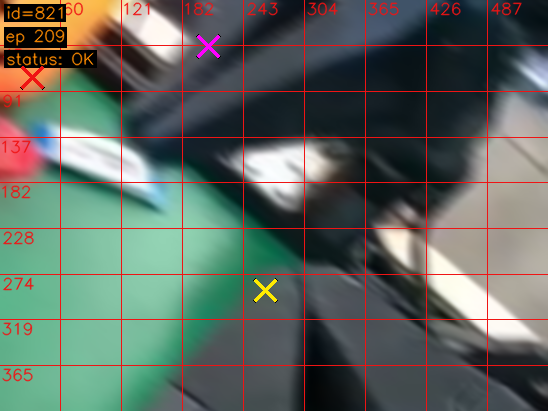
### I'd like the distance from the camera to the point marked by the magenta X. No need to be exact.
About 20 centimeters

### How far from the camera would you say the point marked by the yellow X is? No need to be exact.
About 10 centimeters

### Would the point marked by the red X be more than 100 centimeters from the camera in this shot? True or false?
False

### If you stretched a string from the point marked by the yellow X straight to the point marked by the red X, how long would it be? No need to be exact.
About 45 centimeters

